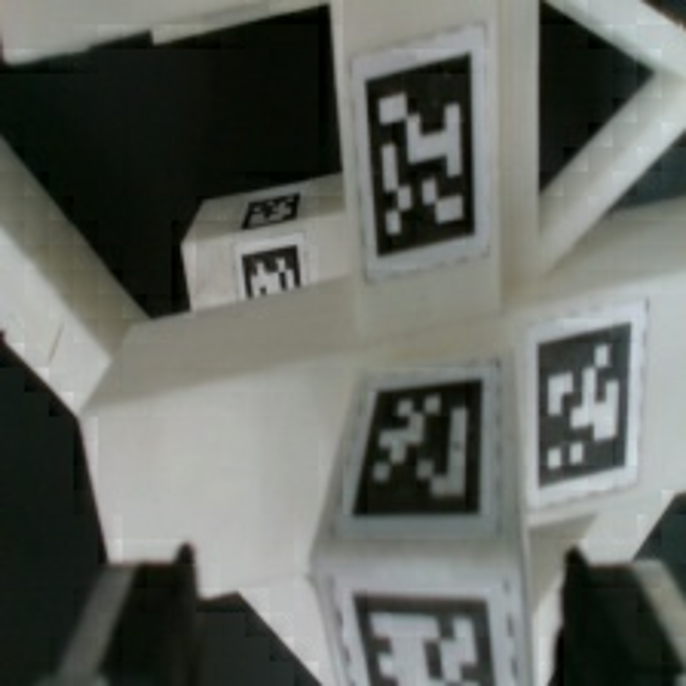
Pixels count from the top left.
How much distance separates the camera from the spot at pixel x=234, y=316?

12.2 cm

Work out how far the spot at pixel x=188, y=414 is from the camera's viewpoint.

10.6 cm

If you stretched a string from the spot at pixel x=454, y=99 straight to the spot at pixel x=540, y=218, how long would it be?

3.0 cm

